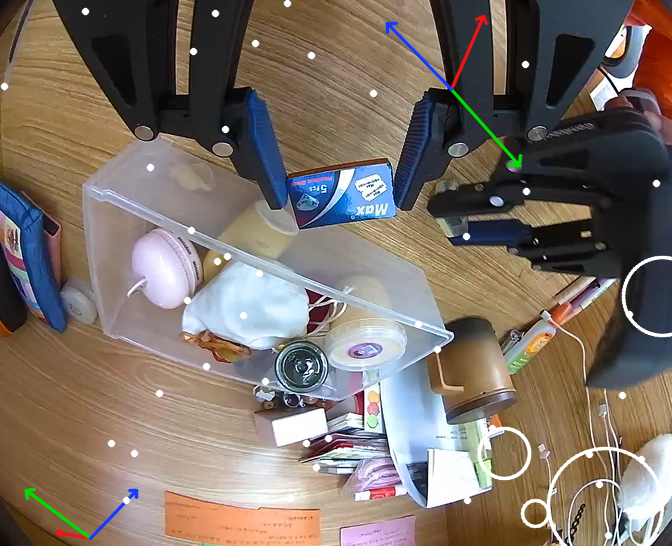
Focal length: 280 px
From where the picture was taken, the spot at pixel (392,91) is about 0.137 m away.
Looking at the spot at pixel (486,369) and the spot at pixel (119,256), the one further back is the spot at pixel (486,369).
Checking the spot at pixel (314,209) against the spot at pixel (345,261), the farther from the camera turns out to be the spot at pixel (345,261).
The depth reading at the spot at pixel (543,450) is 0.256 m.
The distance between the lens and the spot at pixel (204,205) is 0.133 m.
